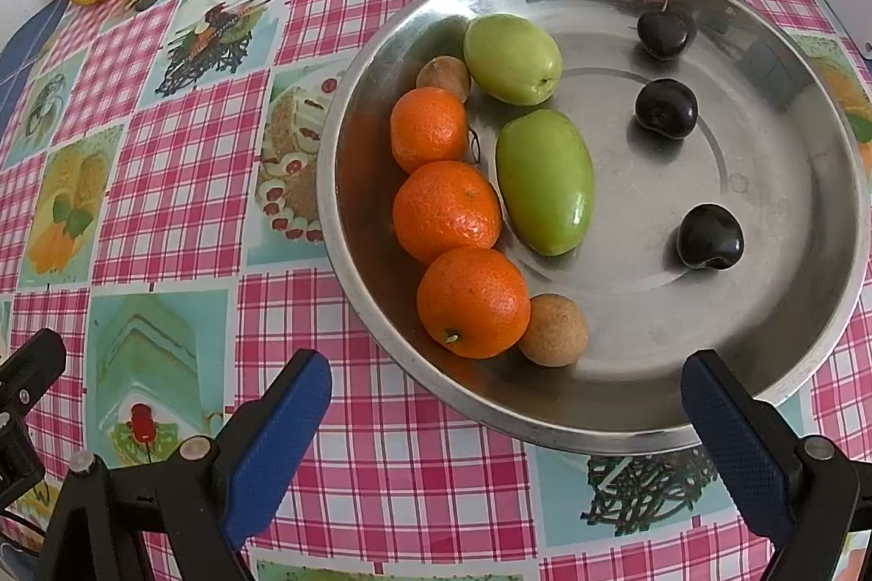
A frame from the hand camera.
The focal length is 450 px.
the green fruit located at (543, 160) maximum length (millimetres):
51
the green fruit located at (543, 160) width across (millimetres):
34
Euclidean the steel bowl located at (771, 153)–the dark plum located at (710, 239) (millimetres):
71
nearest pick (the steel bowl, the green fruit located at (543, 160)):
green fruit
